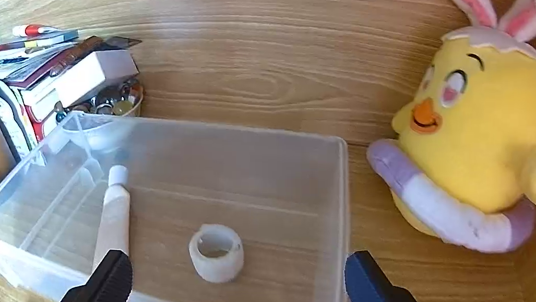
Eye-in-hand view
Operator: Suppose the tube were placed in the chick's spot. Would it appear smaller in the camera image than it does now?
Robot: no
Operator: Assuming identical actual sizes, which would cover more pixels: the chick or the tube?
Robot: the chick
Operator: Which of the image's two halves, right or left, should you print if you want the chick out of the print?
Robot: left
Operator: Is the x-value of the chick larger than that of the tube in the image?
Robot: yes
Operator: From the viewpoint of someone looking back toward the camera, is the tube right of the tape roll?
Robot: yes
